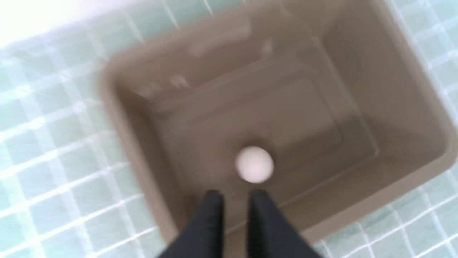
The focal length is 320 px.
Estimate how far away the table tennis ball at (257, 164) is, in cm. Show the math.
Actual size ≈ 4.3 cm
Opposite edges: (235, 164), (273, 164)
Apparent size = 273 - 235 = 38 px
Depth = focal length * actual size / apparent size = 320 * 4.3 / 38 = 36.2 cm
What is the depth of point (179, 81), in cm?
34.6
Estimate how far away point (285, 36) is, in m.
0.36
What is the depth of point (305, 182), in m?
0.38
